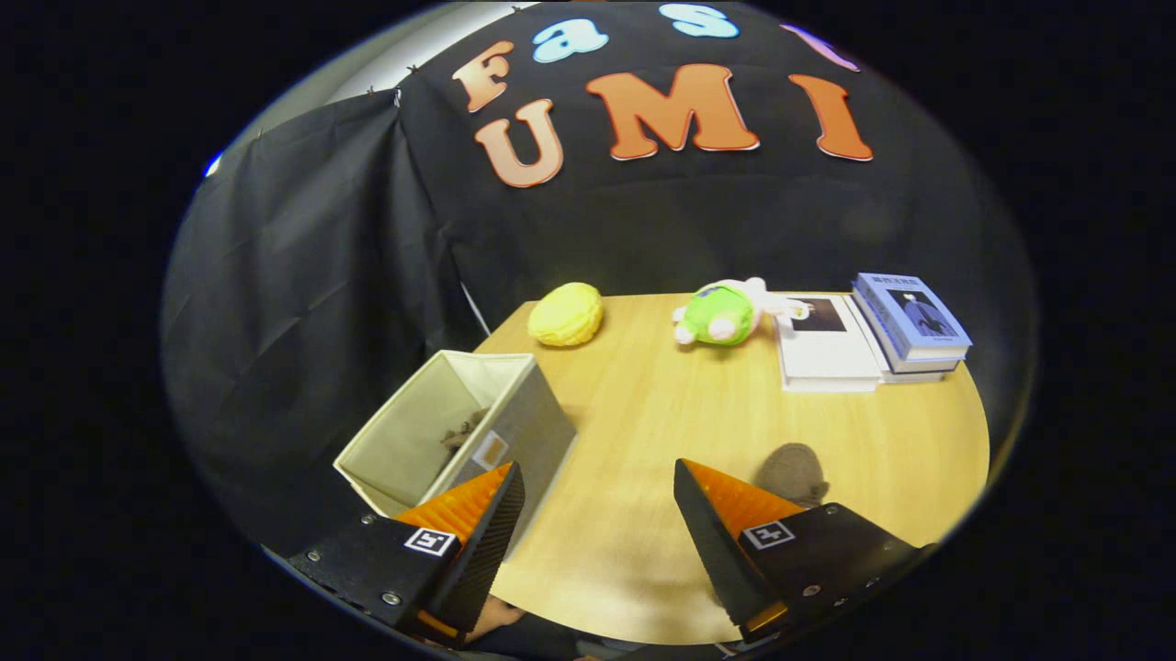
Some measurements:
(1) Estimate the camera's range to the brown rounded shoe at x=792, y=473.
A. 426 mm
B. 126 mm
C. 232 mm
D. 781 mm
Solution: C.
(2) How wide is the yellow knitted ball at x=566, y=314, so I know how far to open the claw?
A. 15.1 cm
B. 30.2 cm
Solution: A.
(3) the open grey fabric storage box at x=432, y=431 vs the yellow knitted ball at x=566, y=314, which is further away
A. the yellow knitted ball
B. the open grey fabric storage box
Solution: A.
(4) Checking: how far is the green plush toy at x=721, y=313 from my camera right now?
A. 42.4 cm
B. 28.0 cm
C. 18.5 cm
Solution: A.
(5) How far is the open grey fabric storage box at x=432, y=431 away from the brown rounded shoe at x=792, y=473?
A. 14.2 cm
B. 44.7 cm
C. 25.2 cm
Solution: B.
